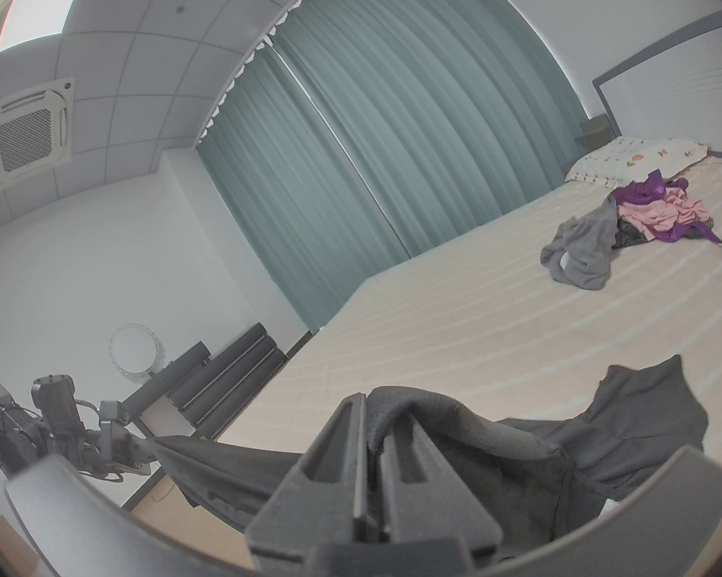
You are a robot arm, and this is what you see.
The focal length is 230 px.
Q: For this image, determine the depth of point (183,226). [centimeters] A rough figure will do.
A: 221 cm.
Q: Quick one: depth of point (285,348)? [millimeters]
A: Around 2552 mm.
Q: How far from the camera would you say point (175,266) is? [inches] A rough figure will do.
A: 82 in from the camera.
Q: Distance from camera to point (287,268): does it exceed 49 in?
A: yes
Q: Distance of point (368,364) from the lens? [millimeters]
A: The depth is 655 mm.
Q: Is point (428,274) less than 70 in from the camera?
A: yes
